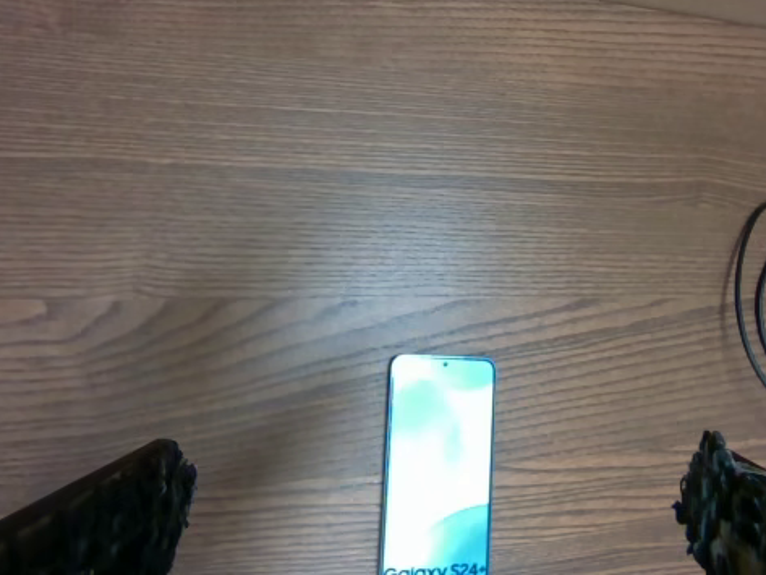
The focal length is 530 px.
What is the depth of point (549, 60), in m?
0.428
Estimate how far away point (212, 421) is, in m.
0.334
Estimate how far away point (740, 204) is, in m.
0.463
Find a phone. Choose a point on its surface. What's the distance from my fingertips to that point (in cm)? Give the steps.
Where the fingertips would meet: pixel (439, 470), depth: about 9.5 cm
Phone: pixel (441, 386), depth: about 36.5 cm
Ahead = object depth - fingertip depth = 36.5 - 9.5 = 27.0 cm
Right of the fingertips: about -0.2 cm
Down from the fingertips: about 3.7 cm
Distance = sqrt(ahead^2 + right^2 + down^2) = sqrt(27.0^2 + (-0.2)^2 + 3.7^2) = 27.3 cm
